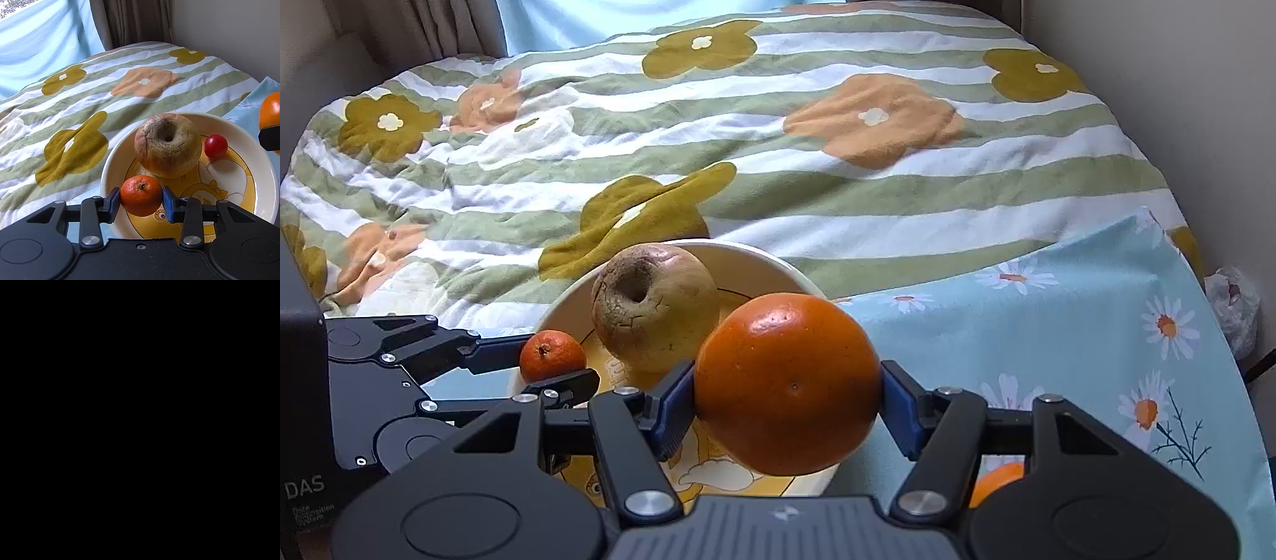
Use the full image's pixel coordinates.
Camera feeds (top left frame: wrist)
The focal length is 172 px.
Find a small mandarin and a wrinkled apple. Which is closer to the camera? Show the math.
Small mandarin: at (141, 195), depth: about 13.1 cm
Wrinkled apple: at (167, 145), depth: about 16.3 cm
Depths: 13.1 < 16.3
Closer: small mandarin
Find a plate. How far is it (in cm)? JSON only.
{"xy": [266, 167], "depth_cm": 16.3}
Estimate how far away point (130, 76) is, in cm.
72.0
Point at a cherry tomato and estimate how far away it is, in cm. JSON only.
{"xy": [216, 146], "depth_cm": 19.4}
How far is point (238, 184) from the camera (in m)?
0.182
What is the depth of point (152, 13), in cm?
100.2
